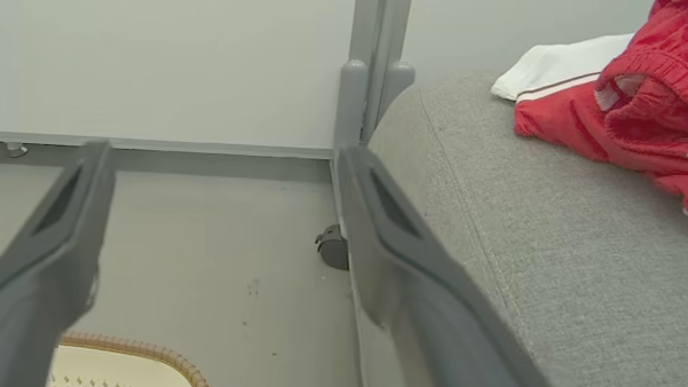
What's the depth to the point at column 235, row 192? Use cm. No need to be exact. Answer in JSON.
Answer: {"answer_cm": 93}
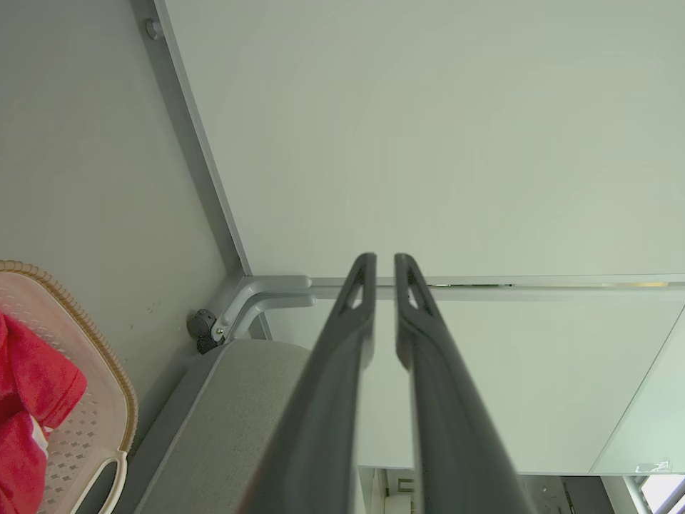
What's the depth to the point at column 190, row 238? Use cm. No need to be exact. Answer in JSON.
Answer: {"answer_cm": 83}
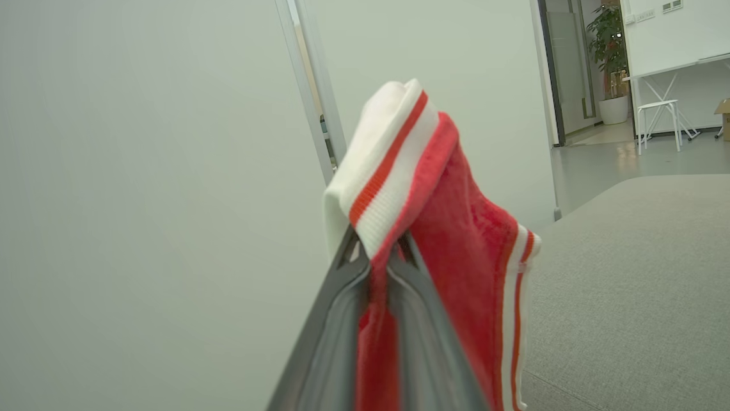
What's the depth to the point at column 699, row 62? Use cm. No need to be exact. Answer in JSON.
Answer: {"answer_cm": 260}
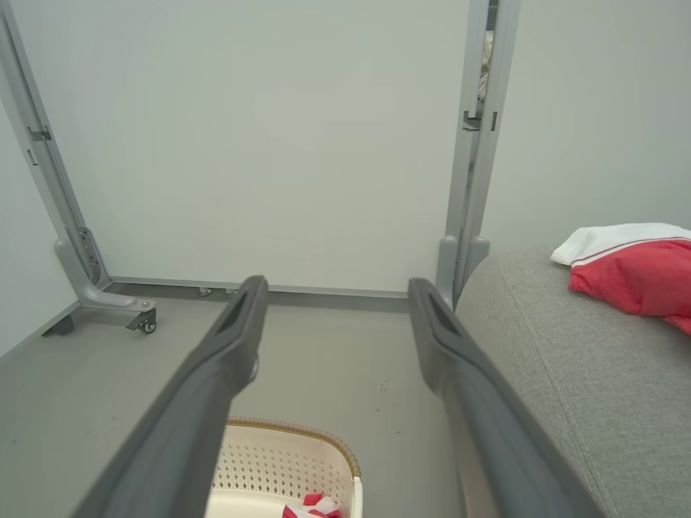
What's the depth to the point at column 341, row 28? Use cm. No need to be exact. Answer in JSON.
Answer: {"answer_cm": 66}
